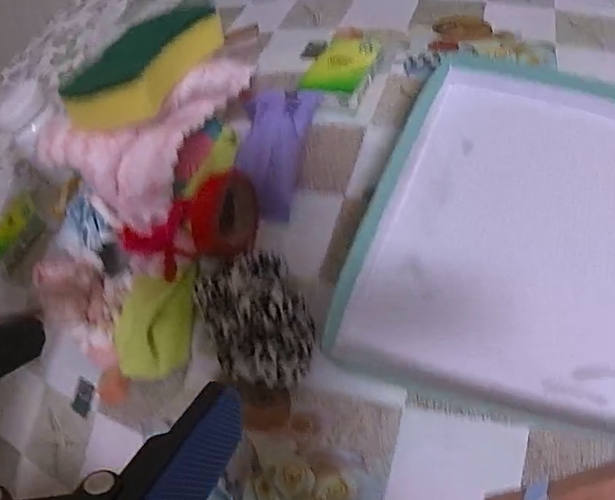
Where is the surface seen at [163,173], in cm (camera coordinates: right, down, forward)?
(-8.8, -4.4, 26.1)

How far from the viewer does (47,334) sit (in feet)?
1.066

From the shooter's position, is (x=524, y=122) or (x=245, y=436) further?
(x=524, y=122)

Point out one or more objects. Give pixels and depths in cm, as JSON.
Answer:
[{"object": "sponge", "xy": [145, 70], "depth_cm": 21.8}, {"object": "tray", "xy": [376, 212], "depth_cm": 25.7}]

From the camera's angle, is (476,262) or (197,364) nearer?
(476,262)

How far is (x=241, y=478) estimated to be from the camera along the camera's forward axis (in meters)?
0.232

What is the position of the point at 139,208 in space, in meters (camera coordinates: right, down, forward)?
(-0.108, -0.026, 0.276)

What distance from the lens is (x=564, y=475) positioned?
181mm

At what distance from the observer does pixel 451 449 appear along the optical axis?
20.7 centimetres

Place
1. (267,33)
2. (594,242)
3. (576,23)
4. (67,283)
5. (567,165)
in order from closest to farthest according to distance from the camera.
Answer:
(594,242)
(567,165)
(67,283)
(576,23)
(267,33)

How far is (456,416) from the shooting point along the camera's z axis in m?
0.215

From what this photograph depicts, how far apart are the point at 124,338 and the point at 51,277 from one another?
0.234 ft

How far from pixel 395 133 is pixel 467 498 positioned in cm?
24.1

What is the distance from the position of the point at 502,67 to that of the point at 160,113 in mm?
233

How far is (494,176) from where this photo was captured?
0.888ft

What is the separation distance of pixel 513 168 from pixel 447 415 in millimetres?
162

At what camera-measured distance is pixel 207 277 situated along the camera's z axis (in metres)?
0.272

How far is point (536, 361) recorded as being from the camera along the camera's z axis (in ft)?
0.693
